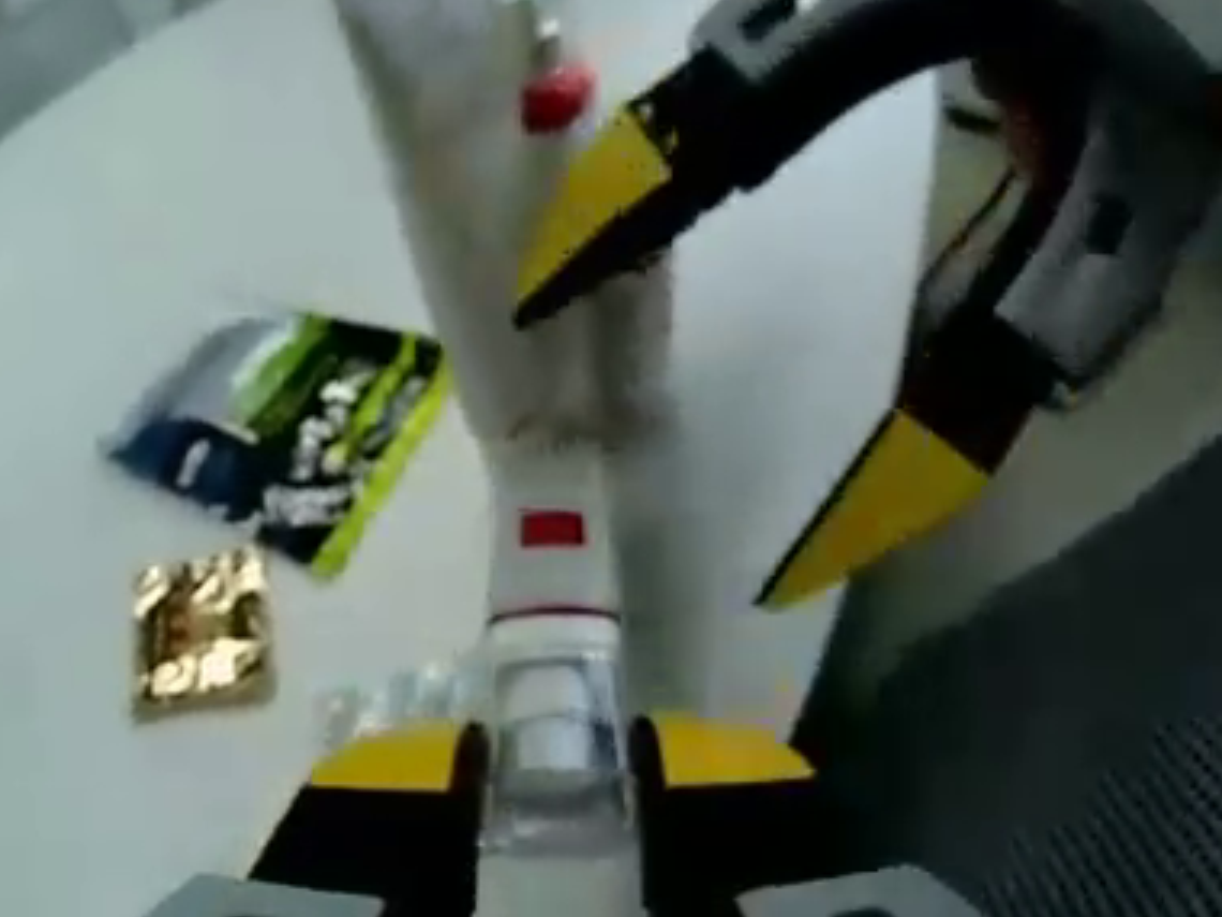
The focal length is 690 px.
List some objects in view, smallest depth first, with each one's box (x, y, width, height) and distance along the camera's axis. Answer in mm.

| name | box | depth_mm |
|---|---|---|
| red round object | [521, 61, 74, 74] | 182 |
| gold foil packet | [132, 547, 141, 171] | 230 |

